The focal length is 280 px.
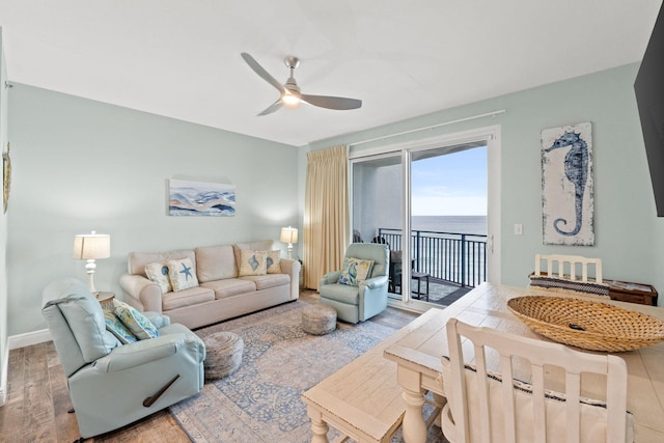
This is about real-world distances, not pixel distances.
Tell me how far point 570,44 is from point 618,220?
1.59m

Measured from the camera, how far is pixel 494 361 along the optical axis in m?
1.05

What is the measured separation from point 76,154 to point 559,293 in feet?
15.7

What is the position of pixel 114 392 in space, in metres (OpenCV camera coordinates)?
(-1.32, 1.04, 1.73)

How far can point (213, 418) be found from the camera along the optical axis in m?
1.87

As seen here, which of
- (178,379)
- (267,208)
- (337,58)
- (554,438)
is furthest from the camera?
(267,208)

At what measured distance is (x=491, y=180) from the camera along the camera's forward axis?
3.27 meters

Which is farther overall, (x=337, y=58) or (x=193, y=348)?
(x=337, y=58)

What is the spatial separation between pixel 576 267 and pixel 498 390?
8.82ft

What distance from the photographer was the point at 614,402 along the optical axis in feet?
1.98

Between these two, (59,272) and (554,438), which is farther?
(59,272)

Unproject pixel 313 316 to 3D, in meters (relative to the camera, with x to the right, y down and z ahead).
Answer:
(-0.20, 1.05, 3.13)

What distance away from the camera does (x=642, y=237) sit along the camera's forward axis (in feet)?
8.02

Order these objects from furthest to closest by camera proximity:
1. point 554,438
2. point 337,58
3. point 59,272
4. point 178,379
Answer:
1. point 59,272
2. point 337,58
3. point 178,379
4. point 554,438

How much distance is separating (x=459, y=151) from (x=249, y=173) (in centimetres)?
322

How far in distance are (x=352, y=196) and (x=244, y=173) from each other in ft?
5.96

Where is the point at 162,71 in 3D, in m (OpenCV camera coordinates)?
(-1.56, -1.38, 2.61)

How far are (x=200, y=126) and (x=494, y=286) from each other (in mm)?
4189

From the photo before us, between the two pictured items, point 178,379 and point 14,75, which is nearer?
point 178,379

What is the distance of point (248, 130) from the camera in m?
4.43

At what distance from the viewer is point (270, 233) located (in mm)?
5062

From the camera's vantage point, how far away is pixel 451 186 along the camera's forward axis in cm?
393

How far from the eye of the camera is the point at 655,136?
1.50 m
